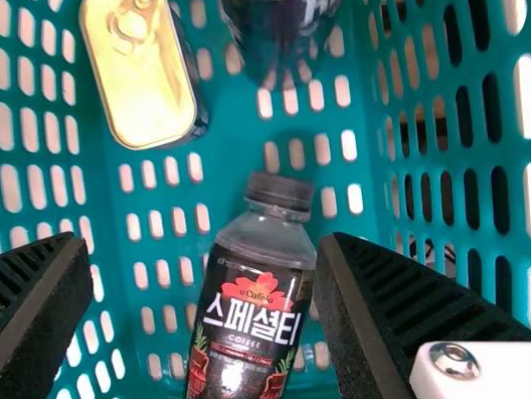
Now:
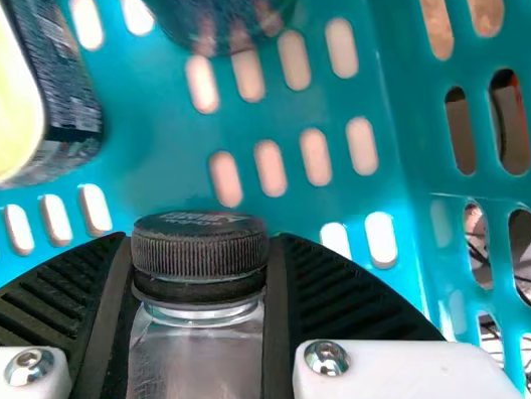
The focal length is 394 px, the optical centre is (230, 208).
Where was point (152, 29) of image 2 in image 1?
[240, 72]
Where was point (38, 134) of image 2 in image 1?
[192, 120]
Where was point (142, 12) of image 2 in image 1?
[236, 62]
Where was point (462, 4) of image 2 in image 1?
[392, 80]
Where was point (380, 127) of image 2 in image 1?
[359, 135]
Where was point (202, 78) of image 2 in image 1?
[265, 100]
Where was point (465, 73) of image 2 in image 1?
[393, 110]
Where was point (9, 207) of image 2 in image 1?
[146, 161]
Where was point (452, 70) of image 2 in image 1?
[389, 108]
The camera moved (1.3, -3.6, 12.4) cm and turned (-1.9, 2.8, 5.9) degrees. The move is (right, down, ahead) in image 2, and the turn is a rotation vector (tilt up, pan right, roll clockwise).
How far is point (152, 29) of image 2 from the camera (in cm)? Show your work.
In image 1: (240, 72)
Lens distortion: small
Without the rotation = (240, 72) rotated by (1.9, -2.8, -5.9) degrees = (206, 58)
Parallax in x = 206 - 152 = 54 px
Pixels from centre = 206 - 230 = -24 px
Depth = (focal length * move right - pixels from centre * move ahead) / parallax = (394 * 1.3 - (-24) * 12.4) / 54 = (512.2 - (-297.6)) / 54 = 809.8 / 54 = 15.0 cm
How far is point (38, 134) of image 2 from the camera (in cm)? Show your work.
In image 1: (192, 120)
Lens distortion: small
Without the rotation = (192, 120) rotated by (1.9, -2.8, -5.9) degrees = (162, 111)
Parallax in x = 162 - 38 = 124 px
Pixels from centre = 162 - 230 = -68 px
Depth = (focal length * move right - pixels from centre * move ahead) / parallax = (394 * 1.3 - (-68) * 12.4) / 124 = (512.2 - (-843.2)) / 124 = 1355.4 / 124 = 10.9 cm
